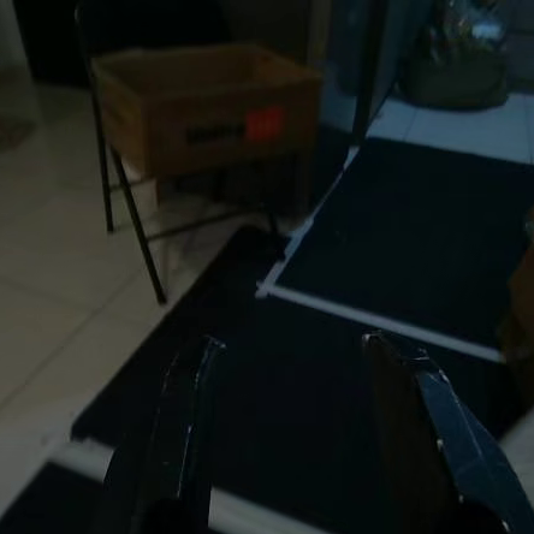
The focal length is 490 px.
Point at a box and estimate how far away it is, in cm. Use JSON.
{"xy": [188, 111], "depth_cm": 96.4}
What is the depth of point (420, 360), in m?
0.087
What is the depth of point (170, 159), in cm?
100.8
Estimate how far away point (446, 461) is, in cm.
6.8
